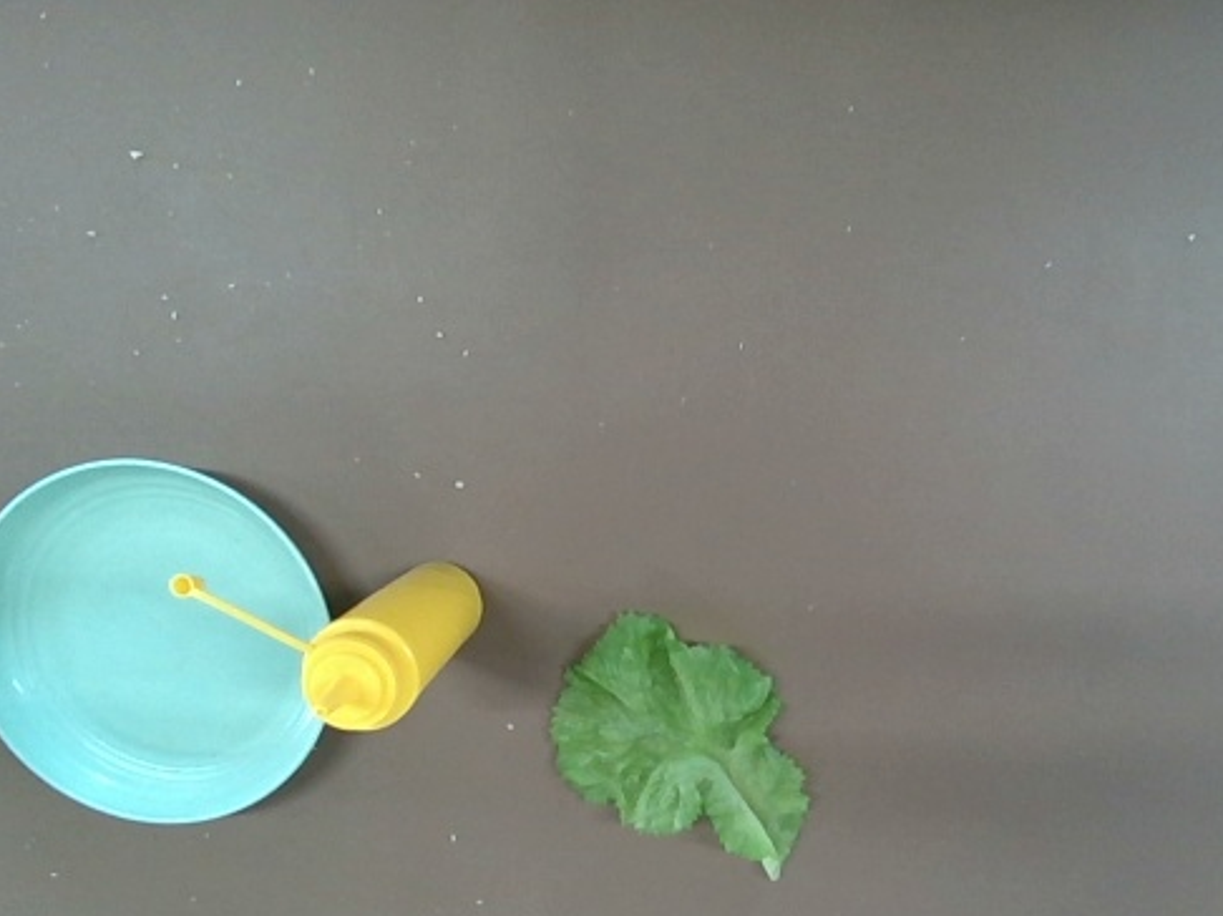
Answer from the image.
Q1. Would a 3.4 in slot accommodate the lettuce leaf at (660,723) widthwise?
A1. No

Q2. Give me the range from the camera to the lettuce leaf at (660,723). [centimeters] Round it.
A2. 53 cm

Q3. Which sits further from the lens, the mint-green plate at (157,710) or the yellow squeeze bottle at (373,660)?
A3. The mint-green plate

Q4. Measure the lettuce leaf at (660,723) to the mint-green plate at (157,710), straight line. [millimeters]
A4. 281 mm

